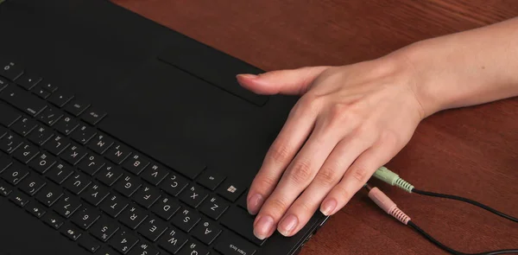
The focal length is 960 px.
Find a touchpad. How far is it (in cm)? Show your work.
Pixel: (211, 66)
Edges: (169, 46), (268, 97)
Apparent size = sqrt((268 - 169)^2 + (97 - 46)^2) = 111 px
Real size: about 9.0 cm
Distance = focal length * real size / apparent size = 960 * 9.0 / 111 = 77.8 cm
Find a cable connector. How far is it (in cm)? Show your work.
Pixel: (387, 205)
Edges: (367, 187), (407, 222)
Apparent size = sqrt((407 - 367)^2 + (222 - 187)^2) = 53 px
Real size: about 3.9 cm
Distance = focal length * real size / apparent size = 960 * 3.9 / 53 = 70.6 cm
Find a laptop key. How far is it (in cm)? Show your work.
Pixel: (241, 224)
Edges: (227, 211), (262, 243)
Apparent size = sqrt((262 - 227)^2 + (243 - 211)^2) = 47 px
Real size: about 3.3 cm
Distance = focal length * real size / apparent size = 960 * 3.3 / 47 = 67.4 cm
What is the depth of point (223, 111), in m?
0.75
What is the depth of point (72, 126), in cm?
73.8
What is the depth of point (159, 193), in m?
0.69
